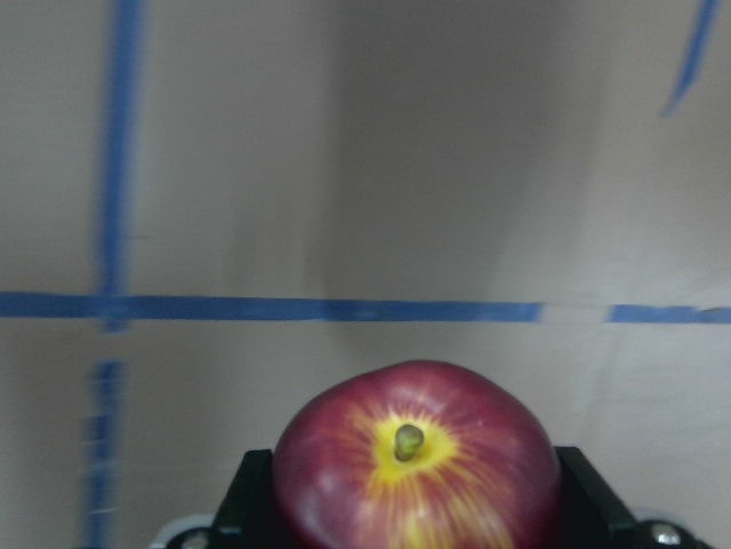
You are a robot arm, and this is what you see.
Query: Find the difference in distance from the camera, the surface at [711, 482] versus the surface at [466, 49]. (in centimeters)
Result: Seen from the camera, the surface at [711, 482] lies further off than the surface at [466, 49] by about 12.4 centimetres.
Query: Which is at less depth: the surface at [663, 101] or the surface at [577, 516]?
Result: Of the surface at [663, 101] and the surface at [577, 516], nearest the camera position is the surface at [577, 516].
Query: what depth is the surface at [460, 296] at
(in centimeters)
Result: The distance from the camera to the surface at [460, 296] is 24.7 centimetres.
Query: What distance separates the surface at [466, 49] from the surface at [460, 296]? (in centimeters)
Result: distance from the surface at [466, 49] to the surface at [460, 296] is roughly 10.7 centimetres
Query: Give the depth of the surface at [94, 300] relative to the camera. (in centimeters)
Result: Looking through the camera, the surface at [94, 300] is about 20.1 centimetres away.
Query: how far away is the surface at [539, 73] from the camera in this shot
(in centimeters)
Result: The distance between the camera and the surface at [539, 73] comes out to 22.7 centimetres.
